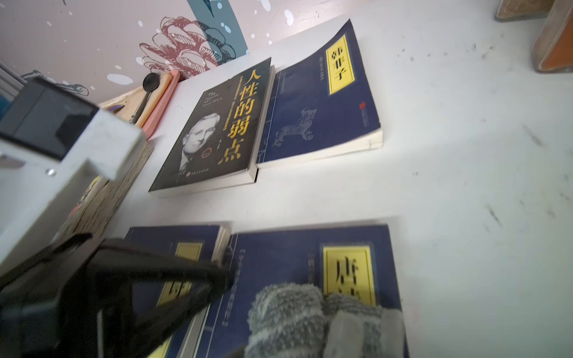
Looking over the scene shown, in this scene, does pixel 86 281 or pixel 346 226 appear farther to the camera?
pixel 346 226

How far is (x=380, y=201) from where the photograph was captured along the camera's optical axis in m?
0.14

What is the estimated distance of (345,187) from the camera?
0.499 ft

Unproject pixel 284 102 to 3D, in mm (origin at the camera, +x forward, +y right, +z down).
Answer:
(233, -1, -90)

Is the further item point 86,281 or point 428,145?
point 428,145

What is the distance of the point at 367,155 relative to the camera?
6.29 inches

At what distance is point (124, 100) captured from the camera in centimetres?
50.8

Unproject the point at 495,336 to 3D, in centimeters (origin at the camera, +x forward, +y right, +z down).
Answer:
(8.8, 9.3, 6.2)

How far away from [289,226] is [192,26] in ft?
1.47

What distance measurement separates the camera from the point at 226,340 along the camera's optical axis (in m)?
0.13

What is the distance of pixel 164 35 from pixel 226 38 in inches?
5.21

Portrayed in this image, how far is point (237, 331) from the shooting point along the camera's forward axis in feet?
0.41

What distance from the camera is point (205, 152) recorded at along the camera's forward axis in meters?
0.23

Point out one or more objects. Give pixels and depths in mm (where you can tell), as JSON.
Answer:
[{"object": "cover", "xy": [279, 257], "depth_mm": 137}, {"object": "grey fluffy cloth", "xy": [288, 316]}]

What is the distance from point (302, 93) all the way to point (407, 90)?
0.10 m

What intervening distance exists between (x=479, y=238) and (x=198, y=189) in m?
0.23

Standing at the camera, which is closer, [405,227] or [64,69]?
[405,227]

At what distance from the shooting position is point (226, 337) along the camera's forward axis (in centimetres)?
12.7
